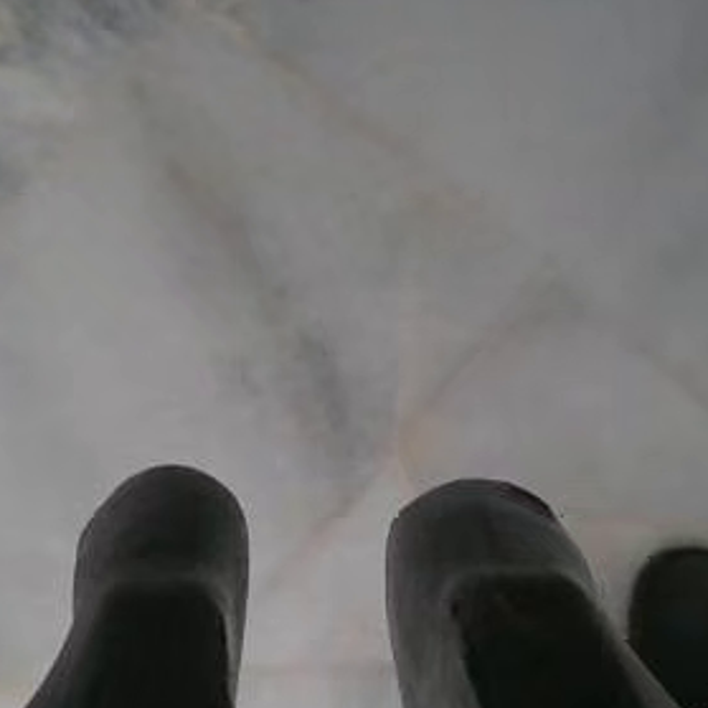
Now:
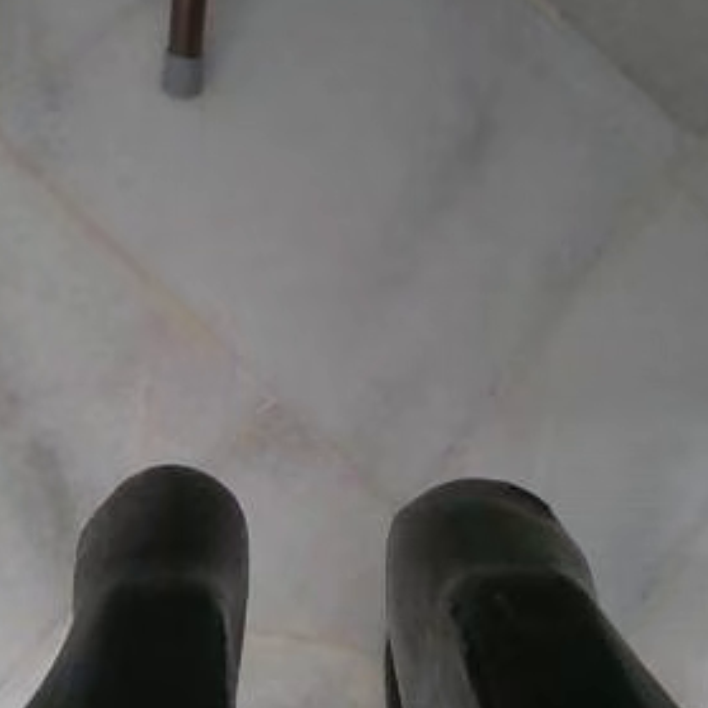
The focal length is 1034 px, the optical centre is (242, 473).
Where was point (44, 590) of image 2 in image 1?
[319, 484]
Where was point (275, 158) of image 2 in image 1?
[539, 31]
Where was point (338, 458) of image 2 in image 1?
[621, 331]
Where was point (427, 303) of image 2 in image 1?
out of view
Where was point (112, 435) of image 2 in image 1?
[383, 323]
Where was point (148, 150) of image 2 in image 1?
[406, 34]
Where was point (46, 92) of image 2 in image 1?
out of view
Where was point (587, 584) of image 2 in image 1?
on the gripper
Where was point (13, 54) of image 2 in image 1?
out of view
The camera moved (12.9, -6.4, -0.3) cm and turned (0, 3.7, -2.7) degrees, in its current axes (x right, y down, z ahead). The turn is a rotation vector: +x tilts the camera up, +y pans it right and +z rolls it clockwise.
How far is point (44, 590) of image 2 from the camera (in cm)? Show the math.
Same point in image 1: (319, 484)
Lens distortion: small
Corrected for the turn = (319, 484) rotated by (0, -3.7, 2.7) degrees = (252, 486)
Shift in x = 252 - 44 = 208 px
Pixels from centre = 252 - 242 = 10 px
Depth = (focal length * move right - pixels from centre * move ahead) / shift = (1034 * 12.9 - 10 * (-0.3)) / 208 = (13338.6 - (-3)) / 208 = 13341.6 / 208 = 64.1 cm
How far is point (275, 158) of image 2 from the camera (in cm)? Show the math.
Same point in image 1: (539, 31)
Lens distortion: small
Corrected for the turn = (539, 31) rotated by (0, -3.7, 2.7) degrees = (488, 51)
Shift in x = 488 - 275 = 213 px
Pixels from centre = 488 - 242 = 246 px
Depth = (focal length * move right - pixels from centre * move ahead) / shift = (1034 * 12.9 - 246 * (-0.3)) / 213 = (13338.6 - (-73.8)) / 213 = 13412.4 / 213 = 63.0 cm
